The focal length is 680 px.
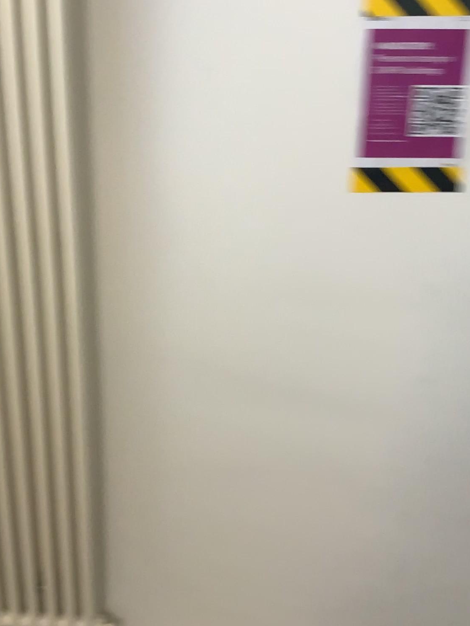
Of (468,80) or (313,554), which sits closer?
(468,80)

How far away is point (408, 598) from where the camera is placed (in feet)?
5.62

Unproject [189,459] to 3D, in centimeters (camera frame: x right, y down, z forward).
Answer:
(-11, 35, 161)

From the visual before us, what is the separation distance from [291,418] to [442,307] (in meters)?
0.42

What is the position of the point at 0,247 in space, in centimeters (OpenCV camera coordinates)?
(-48, -13, 138)

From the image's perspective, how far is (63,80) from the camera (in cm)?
131

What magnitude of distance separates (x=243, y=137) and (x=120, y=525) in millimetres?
986

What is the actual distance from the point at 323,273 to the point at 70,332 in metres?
0.56

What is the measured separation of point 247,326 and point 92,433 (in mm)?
460

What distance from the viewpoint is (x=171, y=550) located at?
1695 mm

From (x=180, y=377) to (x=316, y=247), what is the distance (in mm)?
425

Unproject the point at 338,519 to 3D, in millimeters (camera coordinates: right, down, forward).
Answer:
(253, 504, 1648)

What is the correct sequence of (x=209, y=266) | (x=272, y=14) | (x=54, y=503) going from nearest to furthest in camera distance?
(x=272, y=14), (x=209, y=266), (x=54, y=503)

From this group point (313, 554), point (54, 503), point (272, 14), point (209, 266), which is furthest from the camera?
point (313, 554)

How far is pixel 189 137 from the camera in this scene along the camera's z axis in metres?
1.36

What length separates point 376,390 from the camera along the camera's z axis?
1525mm

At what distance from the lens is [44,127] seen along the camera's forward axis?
1333 millimetres

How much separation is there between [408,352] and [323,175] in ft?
1.43

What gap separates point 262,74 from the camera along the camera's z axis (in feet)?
4.30

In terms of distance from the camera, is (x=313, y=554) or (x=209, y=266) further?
(x=313, y=554)

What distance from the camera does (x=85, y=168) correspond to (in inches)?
54.5

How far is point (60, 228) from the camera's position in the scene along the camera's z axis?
4.61ft

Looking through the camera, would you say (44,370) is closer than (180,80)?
No
